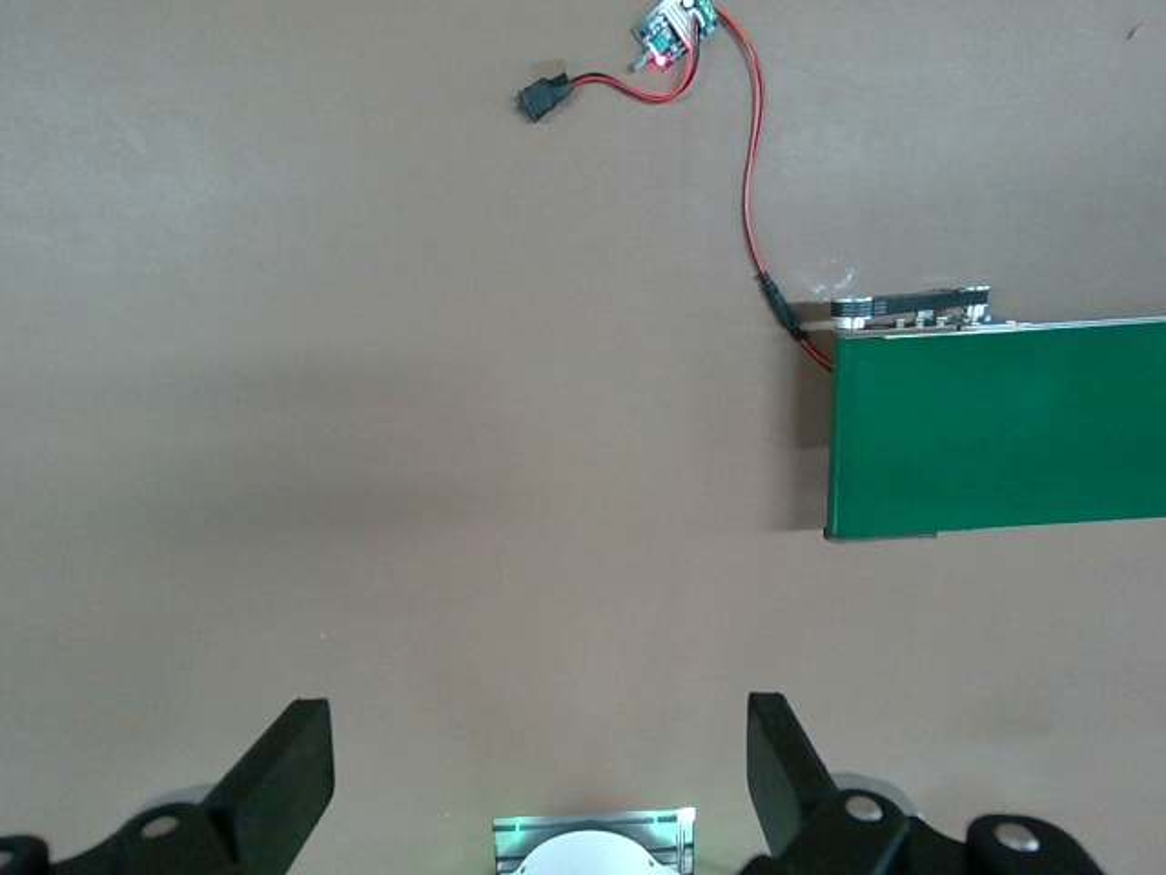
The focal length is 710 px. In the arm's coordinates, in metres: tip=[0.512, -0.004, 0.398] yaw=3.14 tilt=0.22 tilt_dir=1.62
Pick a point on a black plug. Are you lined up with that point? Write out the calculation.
Black plug: pixel (543, 95)
Where the gripper would land: (568, 369)
Error right in the picture ≈ -0.010 m
Error up in the picture ≈ 0.194 m
Picture right, in the arm's axes = (cos(yaw), sin(yaw)) = (cos(3.14), sin(3.14)) = (-1.000, 0.002)
Picture up, in the arm's axes = (-sin(yaw), cos(yaw)) = (-0.002, -1.000)
Move = error right × picture right + error up × picture up = -0.010 × (-1.000, 0.002) + 0.194 × (-0.002, -1.000) = (0.010, -0.194) m
Target = tip + move = (0.512, -0.004) + (0.010, -0.194) = (0.522, -0.198) m
Length of the move = √(0.010² + (-0.194)²) = 0.194 m
Lined up (within 0.02 m)? 0.194 ≥ 0.02, so no
